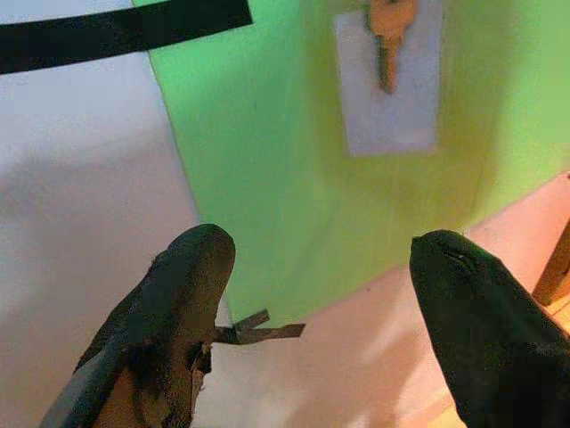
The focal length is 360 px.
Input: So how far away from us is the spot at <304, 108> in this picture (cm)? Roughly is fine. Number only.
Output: 21
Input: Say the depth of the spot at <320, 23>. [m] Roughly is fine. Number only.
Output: 0.19
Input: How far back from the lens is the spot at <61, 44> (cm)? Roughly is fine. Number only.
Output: 14
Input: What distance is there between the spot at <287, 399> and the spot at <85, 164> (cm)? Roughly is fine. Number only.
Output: 34
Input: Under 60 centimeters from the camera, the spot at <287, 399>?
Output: yes
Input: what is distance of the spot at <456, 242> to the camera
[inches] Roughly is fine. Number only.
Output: 3
